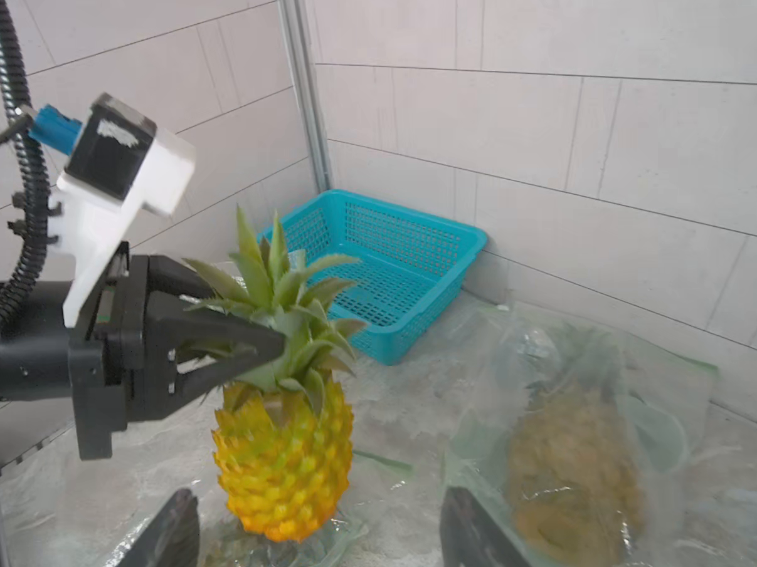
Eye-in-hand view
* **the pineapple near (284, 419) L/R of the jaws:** left
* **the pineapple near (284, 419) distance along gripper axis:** 142 millimetres
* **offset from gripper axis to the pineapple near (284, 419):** left: 24 millimetres, down: 118 millimetres
